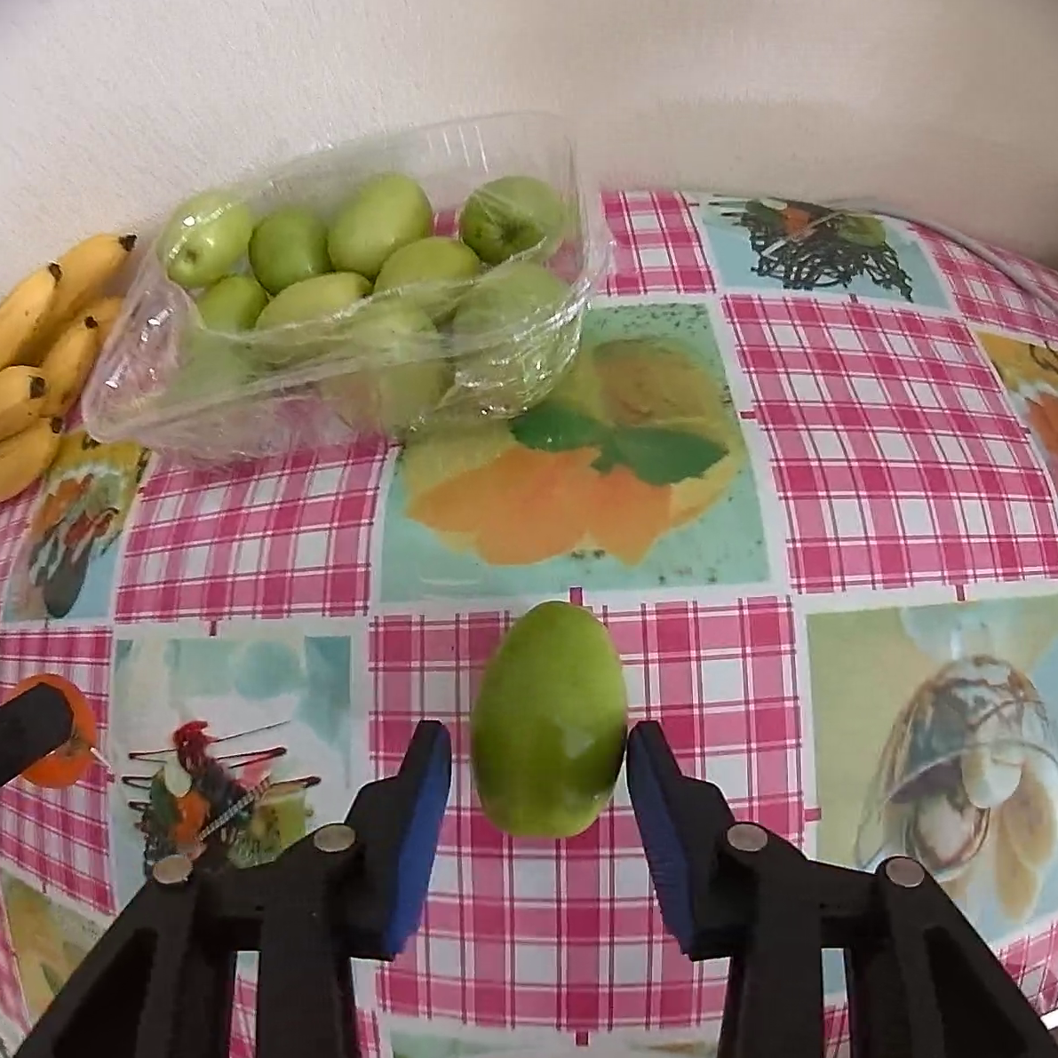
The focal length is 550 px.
| the loose green oval fruit measured length | 2.2 in |
| width (the loose green oval fruit) | 1.4 in |
| the loose green oval fruit depth | 4.4 in |
